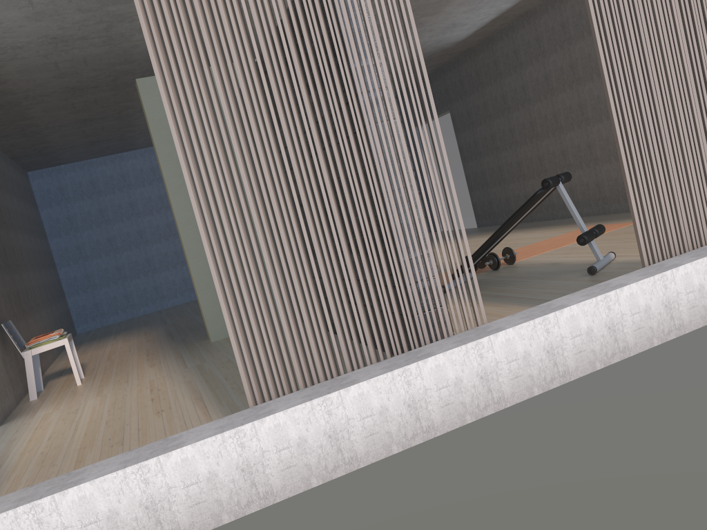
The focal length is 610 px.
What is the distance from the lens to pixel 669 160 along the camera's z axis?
10.1 ft

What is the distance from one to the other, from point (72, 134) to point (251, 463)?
7.30 m

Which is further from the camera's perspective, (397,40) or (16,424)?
(16,424)

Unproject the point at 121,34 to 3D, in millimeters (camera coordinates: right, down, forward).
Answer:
(-1930, -1918, 5101)

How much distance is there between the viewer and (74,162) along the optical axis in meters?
10.2

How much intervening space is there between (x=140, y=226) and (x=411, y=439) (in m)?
9.15

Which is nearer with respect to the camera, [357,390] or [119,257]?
[357,390]

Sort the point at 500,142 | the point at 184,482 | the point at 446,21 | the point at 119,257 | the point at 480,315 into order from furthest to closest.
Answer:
the point at 119,257 > the point at 500,142 > the point at 446,21 > the point at 480,315 > the point at 184,482

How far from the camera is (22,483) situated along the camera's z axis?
3.02 m

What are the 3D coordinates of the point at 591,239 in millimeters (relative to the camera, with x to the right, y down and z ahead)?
(1717, -187, 4420)

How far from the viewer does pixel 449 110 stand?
34.2 feet

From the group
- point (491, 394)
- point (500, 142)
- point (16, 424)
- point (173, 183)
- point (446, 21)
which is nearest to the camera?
point (491, 394)

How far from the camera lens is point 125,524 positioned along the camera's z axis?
2030mm

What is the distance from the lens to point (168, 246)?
10.7 metres

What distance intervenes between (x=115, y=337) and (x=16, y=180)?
2715 mm

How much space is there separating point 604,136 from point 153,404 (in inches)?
237

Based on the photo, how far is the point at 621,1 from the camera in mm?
2963

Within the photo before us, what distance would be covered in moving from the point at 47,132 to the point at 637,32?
7.10 metres

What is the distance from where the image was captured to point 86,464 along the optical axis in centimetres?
306

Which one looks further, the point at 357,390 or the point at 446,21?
the point at 446,21

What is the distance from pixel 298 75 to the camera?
7.98 feet

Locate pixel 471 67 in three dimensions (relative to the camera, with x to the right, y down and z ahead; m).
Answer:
(1.83, -3.06, 9.46)

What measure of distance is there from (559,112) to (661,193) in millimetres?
5290
